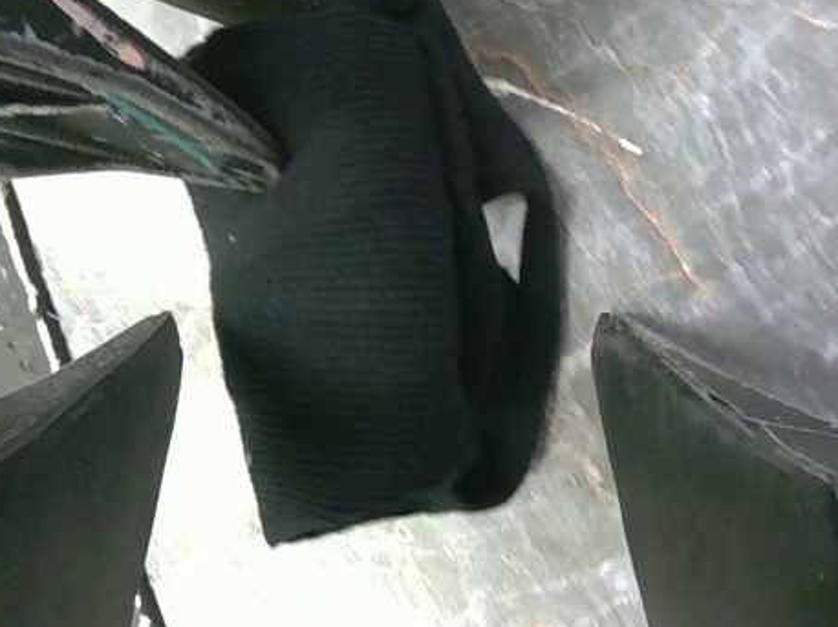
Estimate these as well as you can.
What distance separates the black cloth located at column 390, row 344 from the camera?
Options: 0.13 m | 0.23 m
0.13 m
